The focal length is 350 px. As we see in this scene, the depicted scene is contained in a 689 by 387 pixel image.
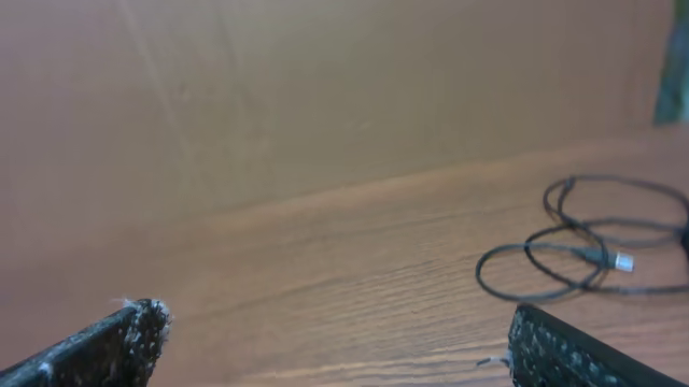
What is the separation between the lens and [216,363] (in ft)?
1.09

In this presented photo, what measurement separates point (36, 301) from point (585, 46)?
0.92 meters

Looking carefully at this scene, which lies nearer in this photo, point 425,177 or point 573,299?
point 573,299

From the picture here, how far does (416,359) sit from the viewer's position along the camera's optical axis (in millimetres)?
288

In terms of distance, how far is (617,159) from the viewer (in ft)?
1.64

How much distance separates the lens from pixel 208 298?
430 millimetres

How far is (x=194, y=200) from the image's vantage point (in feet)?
2.18

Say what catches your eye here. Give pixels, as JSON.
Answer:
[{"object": "cables", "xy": [576, 249]}]

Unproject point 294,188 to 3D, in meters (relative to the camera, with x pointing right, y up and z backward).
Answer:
(-0.086, 0.006, -0.648)

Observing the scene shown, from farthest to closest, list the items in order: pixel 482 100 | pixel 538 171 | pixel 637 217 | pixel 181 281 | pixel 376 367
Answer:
pixel 482 100 > pixel 538 171 > pixel 181 281 > pixel 637 217 > pixel 376 367

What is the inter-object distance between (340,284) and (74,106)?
0.56 meters

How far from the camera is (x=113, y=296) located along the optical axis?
48.3cm

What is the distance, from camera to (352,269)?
41.6 centimetres

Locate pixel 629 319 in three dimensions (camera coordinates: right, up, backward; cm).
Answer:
(23.0, -10.3, -27.7)

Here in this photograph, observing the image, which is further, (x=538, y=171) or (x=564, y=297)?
(x=538, y=171)

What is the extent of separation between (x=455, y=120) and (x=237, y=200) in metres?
0.42

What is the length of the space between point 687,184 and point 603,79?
220 millimetres

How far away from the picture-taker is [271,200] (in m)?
0.66
